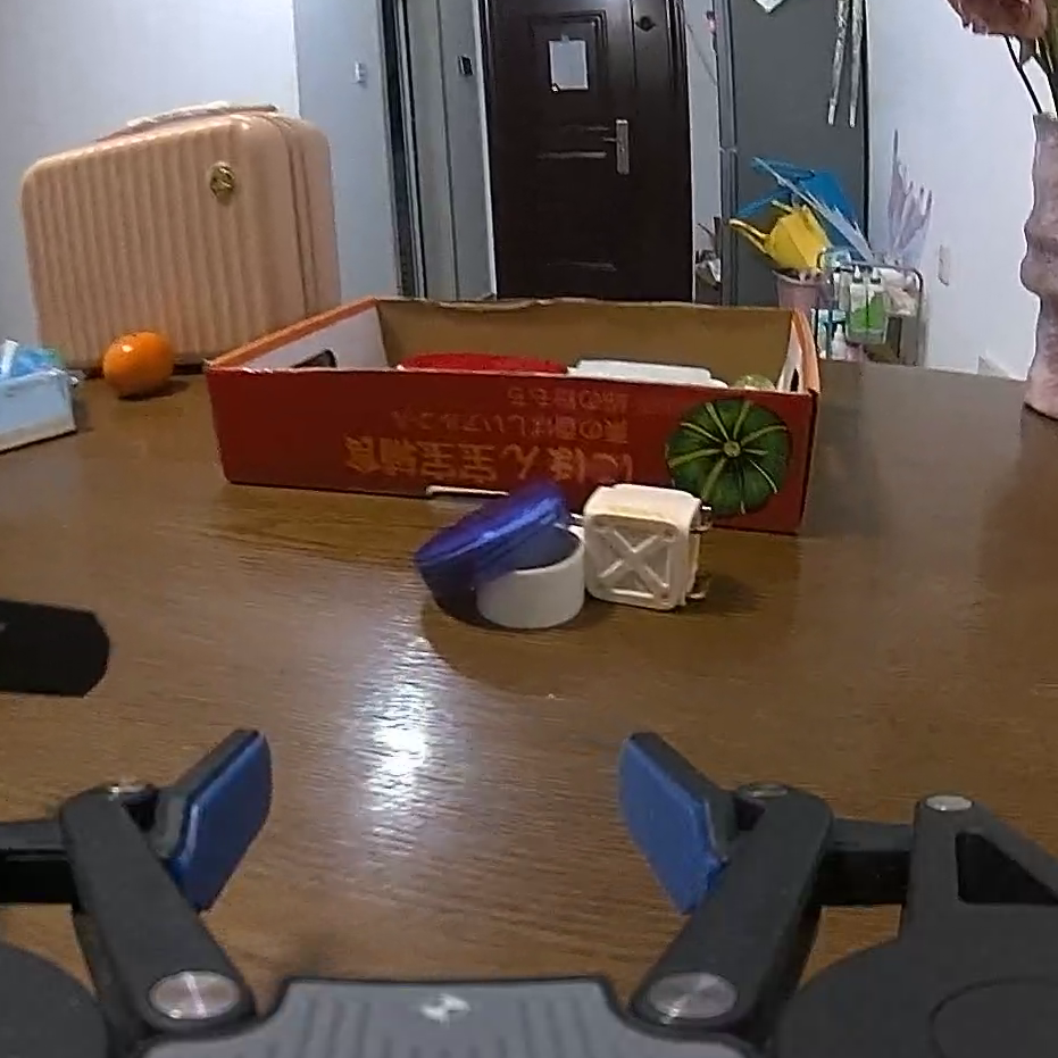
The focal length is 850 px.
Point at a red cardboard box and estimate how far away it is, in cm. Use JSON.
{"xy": [316, 402], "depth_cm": 44.4}
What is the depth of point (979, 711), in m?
0.253
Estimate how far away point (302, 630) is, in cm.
33.7
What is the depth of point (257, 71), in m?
2.665
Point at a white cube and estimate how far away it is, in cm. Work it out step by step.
Position in the image: (638, 531)
Edges: (635, 605), (646, 486)
Size in the image = √((646 - 635)² + (605 - 486)²) = 120 px
Real size ≈ 4.8 cm
Distance = focal length × real size / size in the image = 850 × 4.8 / 120 = 34.0 cm
